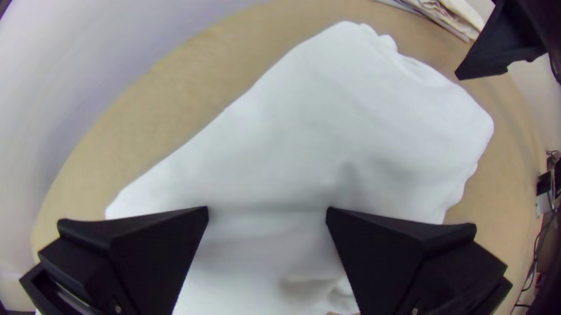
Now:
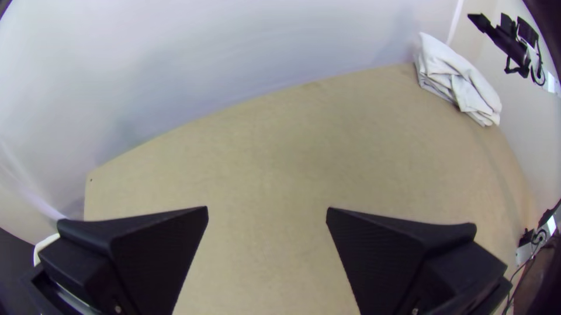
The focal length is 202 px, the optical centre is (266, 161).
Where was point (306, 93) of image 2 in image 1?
[188, 52]
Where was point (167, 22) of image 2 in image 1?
out of view
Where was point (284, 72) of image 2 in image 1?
[168, 36]
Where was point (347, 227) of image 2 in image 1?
on the gripper
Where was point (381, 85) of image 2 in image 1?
[308, 6]
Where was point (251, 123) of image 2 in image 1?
[118, 129]
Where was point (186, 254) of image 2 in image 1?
on the gripper
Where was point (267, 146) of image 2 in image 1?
[136, 159]
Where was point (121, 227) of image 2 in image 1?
on the gripper
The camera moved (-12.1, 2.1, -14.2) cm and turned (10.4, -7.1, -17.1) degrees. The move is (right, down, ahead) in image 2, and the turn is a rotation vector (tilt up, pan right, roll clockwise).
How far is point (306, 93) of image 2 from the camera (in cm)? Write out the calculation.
In image 1: (188, 52)
Lens distortion: too large to triangulate
Depth ≈ 41.3 cm
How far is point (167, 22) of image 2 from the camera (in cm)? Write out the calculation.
In image 1: out of view, so can't triangulate
Depth ≈ 28.2 cm
